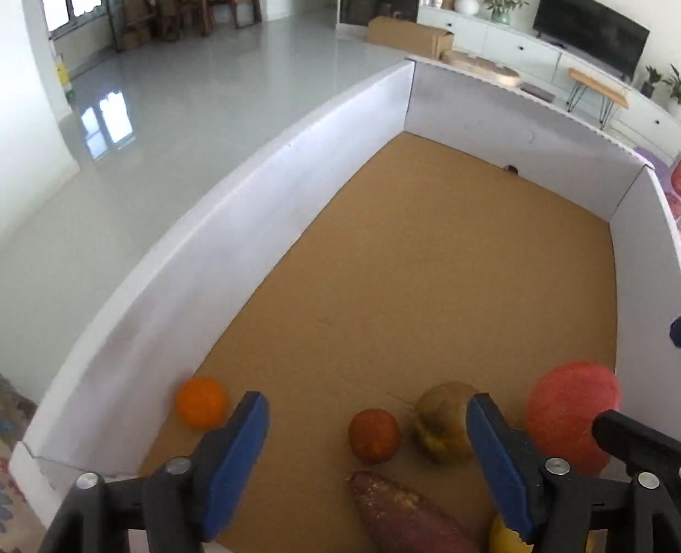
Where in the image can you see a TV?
(590, 30)

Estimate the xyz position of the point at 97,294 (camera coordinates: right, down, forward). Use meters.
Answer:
(-0.791, 0.038, 0.901)

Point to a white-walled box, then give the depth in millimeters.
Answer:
(271,164), 191 millimeters

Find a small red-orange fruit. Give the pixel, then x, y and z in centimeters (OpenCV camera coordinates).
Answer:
[374, 435], at (1.7, 8.3, 16.4)

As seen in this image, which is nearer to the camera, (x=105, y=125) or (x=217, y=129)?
(x=217, y=129)

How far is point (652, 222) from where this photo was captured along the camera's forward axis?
0.212m

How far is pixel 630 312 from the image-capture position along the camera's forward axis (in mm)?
214

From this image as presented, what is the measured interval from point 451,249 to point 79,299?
1143 millimetres

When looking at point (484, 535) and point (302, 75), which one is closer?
point (484, 535)

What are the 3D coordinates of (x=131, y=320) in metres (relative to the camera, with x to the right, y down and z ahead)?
(-0.095, 0.018, 0.132)

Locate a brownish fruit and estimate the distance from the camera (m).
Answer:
[442, 429], 0.149 m

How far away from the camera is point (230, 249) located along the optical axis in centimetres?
19.1

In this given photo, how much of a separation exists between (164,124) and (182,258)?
6.171 feet

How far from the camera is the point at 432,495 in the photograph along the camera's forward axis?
161 mm

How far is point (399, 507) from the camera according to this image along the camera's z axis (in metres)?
0.134

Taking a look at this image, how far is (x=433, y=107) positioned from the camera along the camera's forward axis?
34.8 centimetres

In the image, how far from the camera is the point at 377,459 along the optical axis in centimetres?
16.2

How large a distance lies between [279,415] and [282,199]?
0.454 feet

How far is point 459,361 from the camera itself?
213 millimetres

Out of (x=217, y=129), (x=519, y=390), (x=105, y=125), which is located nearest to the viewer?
(x=519, y=390)

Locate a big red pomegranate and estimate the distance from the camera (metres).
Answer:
(574, 412), 0.125 metres

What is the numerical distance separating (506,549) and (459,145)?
39.0 centimetres
